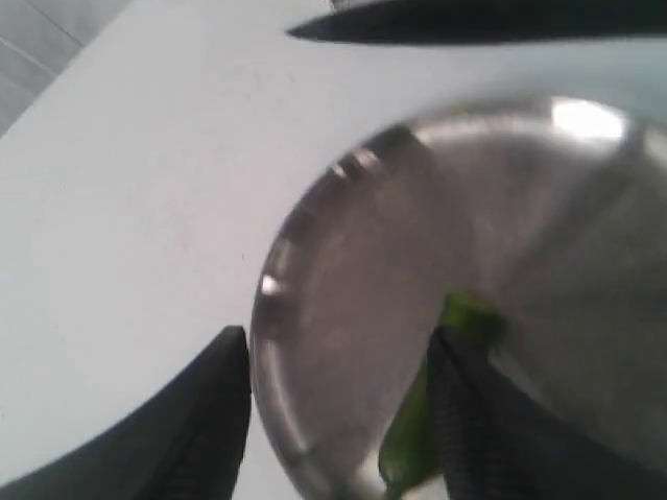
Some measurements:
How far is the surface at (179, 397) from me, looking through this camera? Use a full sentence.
The z-distance from the camera to the surface at (179, 397) is 8.6 centimetres.
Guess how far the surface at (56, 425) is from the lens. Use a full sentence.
In this image, the depth of the surface at (56, 425) is roughly 36.6 centimetres.
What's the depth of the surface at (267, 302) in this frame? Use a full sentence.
The surface at (267, 302) is at a depth of 31.1 centimetres.
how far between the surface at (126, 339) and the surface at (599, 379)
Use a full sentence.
In the real scene, the surface at (126, 339) and the surface at (599, 379) are separated by 29.3 centimetres, point to point.
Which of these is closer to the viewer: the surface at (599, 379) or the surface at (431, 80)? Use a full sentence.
Looking at the surface at (599, 379) and the surface at (431, 80), the camera sits closer to the surface at (599, 379).
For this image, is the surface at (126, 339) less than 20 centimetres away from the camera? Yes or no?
No
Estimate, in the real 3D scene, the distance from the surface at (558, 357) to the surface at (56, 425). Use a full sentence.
Measured in 3D, the distance from the surface at (558, 357) to the surface at (56, 425) is 32.9 centimetres.
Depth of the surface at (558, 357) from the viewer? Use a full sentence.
In camera coordinates, the surface at (558, 357) has a depth of 24.2 centimetres.
